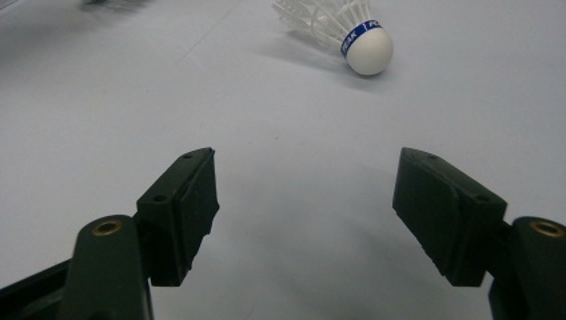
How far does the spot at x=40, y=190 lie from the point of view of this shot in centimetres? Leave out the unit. 15.2
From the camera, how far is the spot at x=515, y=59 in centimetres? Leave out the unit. 16.8
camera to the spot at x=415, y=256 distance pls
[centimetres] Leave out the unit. 11.1
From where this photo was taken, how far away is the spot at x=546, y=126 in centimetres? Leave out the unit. 13.9
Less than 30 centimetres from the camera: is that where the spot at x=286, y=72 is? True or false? true
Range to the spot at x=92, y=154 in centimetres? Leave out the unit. 16.3
